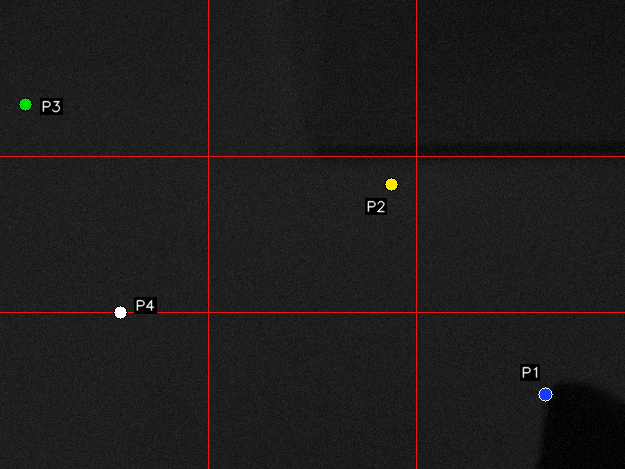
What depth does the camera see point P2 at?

It's 52.0cm away.

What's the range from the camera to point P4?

Roughly 44.1cm from the viewpoint.

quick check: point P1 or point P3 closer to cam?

Pretty sure it's point P1.

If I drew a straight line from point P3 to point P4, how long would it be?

Roughly 21.1cm.

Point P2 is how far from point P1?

My estimate is 16.5cm.

